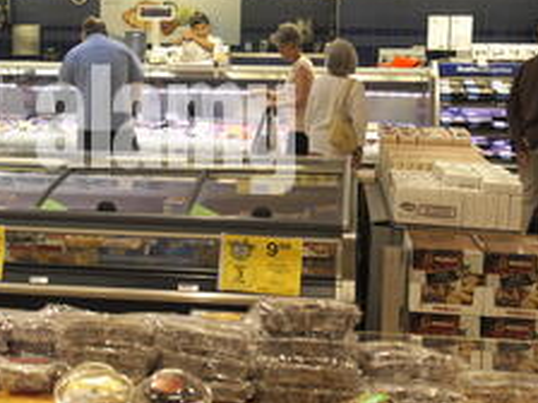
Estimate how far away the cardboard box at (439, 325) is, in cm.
303.1
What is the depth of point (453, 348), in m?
2.234
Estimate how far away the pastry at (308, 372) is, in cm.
204.7
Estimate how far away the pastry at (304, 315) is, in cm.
220.1
